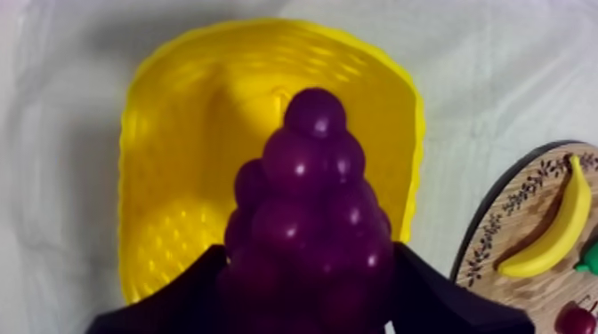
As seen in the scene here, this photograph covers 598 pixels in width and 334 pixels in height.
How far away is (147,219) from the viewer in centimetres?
22.6

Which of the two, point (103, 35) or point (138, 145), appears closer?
point (138, 145)

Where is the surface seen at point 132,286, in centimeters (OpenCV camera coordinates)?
(-11.3, 7.9, 20.5)

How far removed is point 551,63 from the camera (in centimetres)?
30.2

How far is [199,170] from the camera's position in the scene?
300mm

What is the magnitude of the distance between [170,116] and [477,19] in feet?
1.016

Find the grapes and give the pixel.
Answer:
[307, 213]

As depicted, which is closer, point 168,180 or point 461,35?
point 168,180

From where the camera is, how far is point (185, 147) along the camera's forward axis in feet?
0.906

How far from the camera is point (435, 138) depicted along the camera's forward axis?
313 mm

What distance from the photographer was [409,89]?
0.197 m

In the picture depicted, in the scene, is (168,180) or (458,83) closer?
(168,180)

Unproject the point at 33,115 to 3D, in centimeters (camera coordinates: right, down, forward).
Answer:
(-30.2, -6.2, 30.3)

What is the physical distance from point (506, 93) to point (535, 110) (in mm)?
44

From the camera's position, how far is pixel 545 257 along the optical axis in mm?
291

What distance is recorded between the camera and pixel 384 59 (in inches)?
7.70

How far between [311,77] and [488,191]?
0.702 ft

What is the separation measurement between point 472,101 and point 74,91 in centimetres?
41.1
